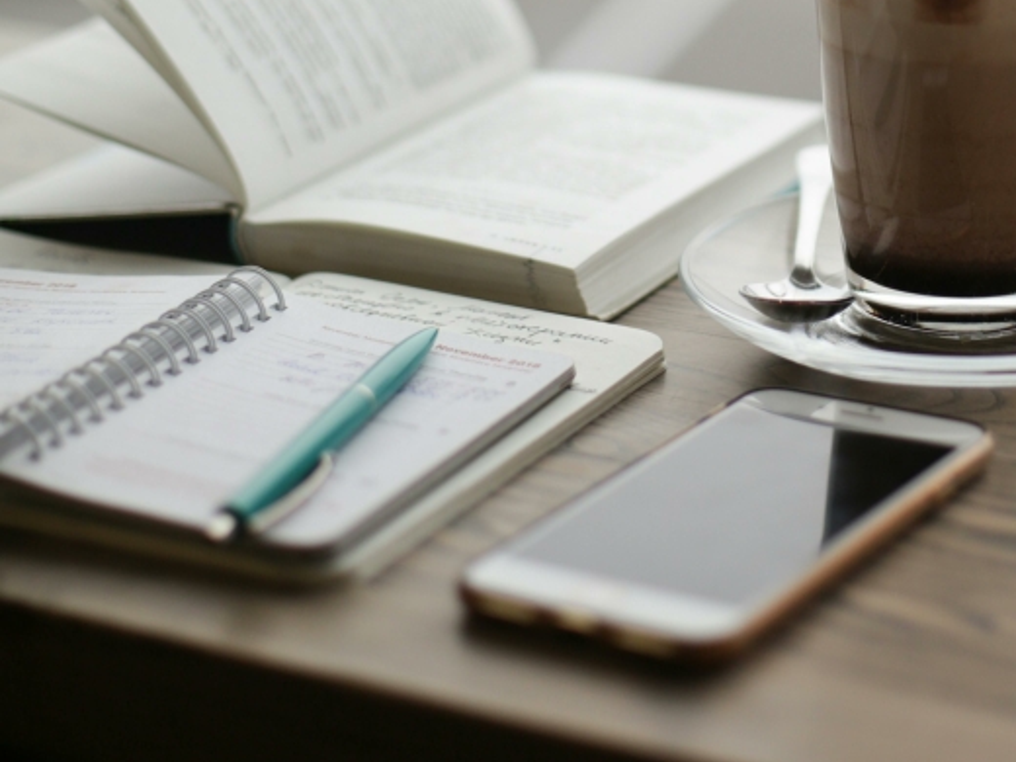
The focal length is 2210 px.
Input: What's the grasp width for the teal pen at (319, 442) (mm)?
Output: 10 mm.
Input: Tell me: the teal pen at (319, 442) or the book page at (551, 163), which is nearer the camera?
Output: The teal pen.
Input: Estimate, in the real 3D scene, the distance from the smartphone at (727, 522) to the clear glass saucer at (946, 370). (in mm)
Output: 74 mm.
